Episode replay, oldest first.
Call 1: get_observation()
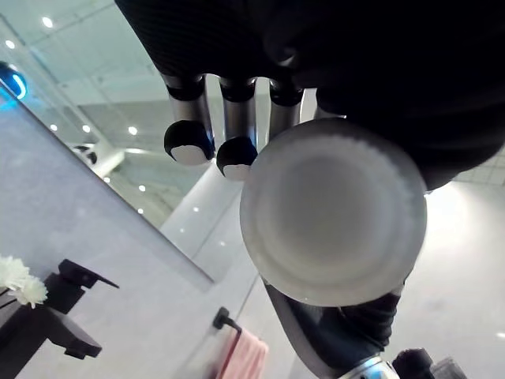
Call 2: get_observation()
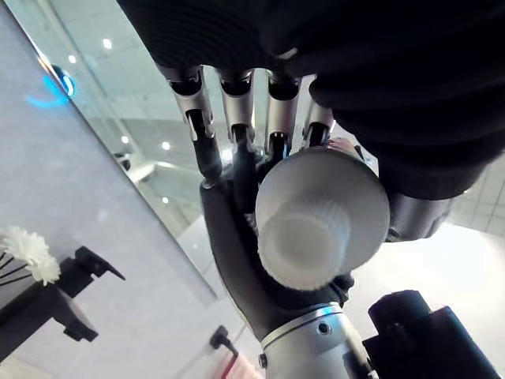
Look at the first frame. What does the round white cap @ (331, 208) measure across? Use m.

Roughly 0.057 meters.

